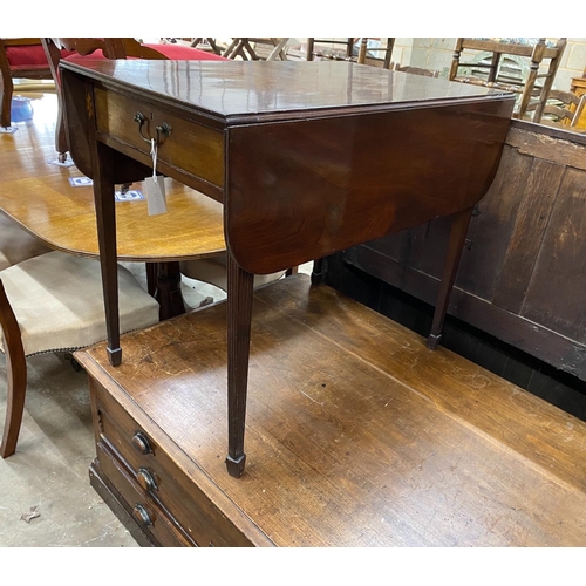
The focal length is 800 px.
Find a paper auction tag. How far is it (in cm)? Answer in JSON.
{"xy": [155, 186], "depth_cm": 173.1}
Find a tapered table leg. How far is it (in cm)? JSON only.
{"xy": [238, 361], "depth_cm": 162.8}
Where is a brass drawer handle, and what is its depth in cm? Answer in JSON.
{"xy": [158, 129], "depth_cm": 157.4}
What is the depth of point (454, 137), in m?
1.779
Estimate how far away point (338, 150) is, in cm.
153.4
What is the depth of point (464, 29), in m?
1.800
